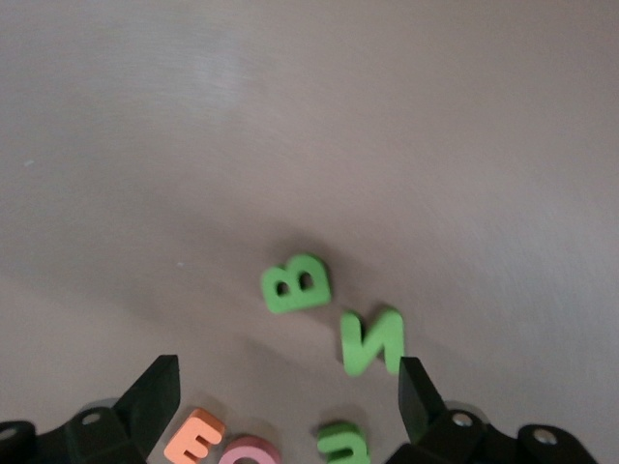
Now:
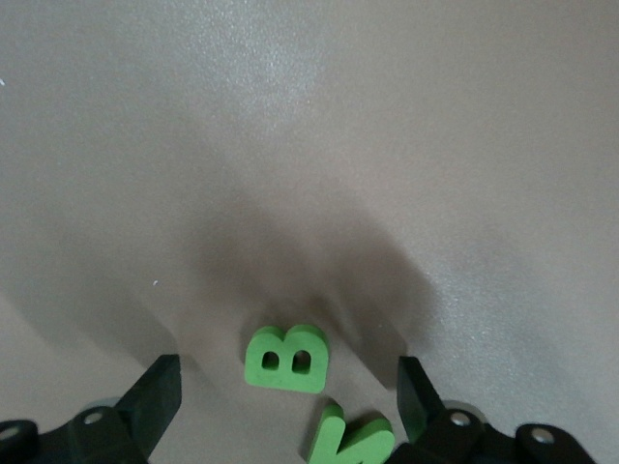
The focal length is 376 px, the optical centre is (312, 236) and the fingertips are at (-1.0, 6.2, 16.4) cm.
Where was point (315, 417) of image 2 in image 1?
[335, 324]
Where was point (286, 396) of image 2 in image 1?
[305, 314]
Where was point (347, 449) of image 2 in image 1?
[369, 341]
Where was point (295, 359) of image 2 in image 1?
[300, 280]
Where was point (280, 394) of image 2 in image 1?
[300, 314]
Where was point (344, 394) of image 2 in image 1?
[352, 298]
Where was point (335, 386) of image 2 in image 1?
[341, 294]
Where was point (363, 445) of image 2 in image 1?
[379, 332]
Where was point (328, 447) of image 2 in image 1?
[353, 344]
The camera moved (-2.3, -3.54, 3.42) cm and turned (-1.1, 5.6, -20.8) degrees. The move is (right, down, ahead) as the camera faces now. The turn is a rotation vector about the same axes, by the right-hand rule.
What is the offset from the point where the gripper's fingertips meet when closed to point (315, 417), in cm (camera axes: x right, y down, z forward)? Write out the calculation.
Match in image 1: (335, 324)
Lens distortion: small
Corrected for the turn = (335, 324) rotated by (1.1, -5.6, 20.8) degrees = (268, 313)
Shift in y = 313 - 417 = -104 px
Pixels from centre = 313 - 236 = 77 px
Depth = (focal length · move down - pixels from centre · move ahead) / shift = (376 · (-3.54) - 77 · 3.42) / (-104) = (-1331.04 - 263.34) / (-104) = -1594.38 / (-104) = 15.3 cm
Right of the camera = (x - centre x) · depth / focal length = (315 - 312) · 15.3 / 376 = 0.1 cm
Down from the camera = (y - centre y) · depth / focal length = (417 - 236) · 15.3 / 376 = 7.4 cm
Offset = (right, down, depth) - fingertips = (0.1, 7.4, 15.3) - (-1.0, 6.2, 16.4) = (1.1, 1.2, -1.1) cm
Would the fingertips close on that exact spot? maybe
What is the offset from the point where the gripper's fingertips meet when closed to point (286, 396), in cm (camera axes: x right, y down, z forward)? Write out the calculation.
Match in image 1: (305, 314)
Lens distortion: small
Corrected for the turn = (305, 314) rotated by (1.1, -5.6, 20.8) degrees = (243, 293)
Shift in y = 293 - 396 = -103 px
Pixels from centre = 293 - 236 = 57 px
Depth = (focal length · move down - pixels from centre · move ahead) / shift = (376 · (-3.54) - 57 · 3.42) / (-103) = (-1331.04 - 194.94) / (-103) = -1525.98 / (-103) = 14.8 cm
Right of the camera = (x - centre x) · depth / focal length = (286 - 312) · 14.8 / 376 = -1.0 cm
Down from the camera = (y - centre y) · depth / focal length = (396 - 236) · 14.8 / 376 = 6.3 cm
Offset = (right, down, depth) - fingertips = (-1.0, 6.3, 14.8) - (-1.0, 6.2, 16.4) = (0.0, 0.1, -1.6) cm
Would the fingertips close on that exact spot? yes
